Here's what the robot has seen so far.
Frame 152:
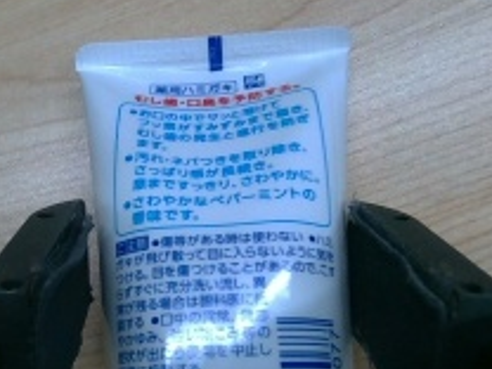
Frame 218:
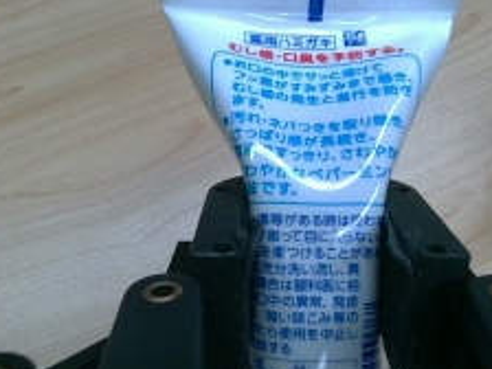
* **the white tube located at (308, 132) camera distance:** 9 centimeters
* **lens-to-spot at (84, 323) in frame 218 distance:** 19 centimeters
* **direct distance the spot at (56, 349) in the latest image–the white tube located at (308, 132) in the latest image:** 15 centimeters
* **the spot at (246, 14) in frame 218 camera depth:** 9 centimeters
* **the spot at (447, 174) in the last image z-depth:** 23 centimeters
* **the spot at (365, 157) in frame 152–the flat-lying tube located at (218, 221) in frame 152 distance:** 5 centimeters
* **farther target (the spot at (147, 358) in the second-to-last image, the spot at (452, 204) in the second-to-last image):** the spot at (452, 204) in the second-to-last image
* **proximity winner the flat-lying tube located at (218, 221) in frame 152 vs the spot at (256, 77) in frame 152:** the flat-lying tube located at (218, 221) in frame 152
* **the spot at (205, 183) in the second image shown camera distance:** 22 centimeters
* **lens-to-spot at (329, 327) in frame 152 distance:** 9 centimeters
